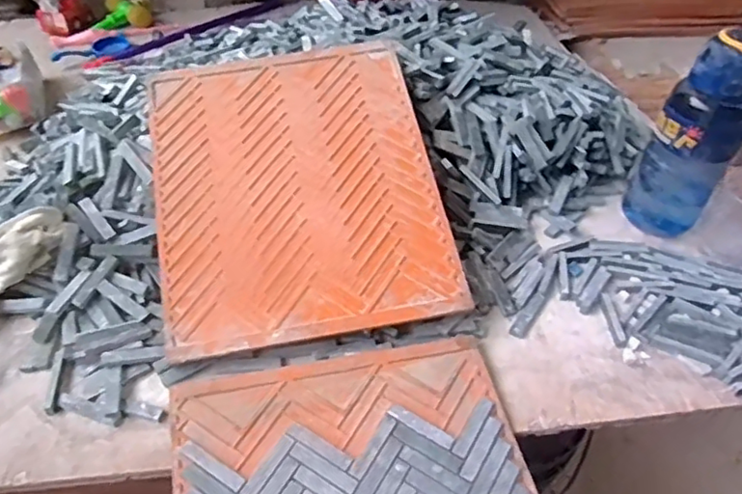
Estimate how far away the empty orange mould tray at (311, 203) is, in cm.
63.3
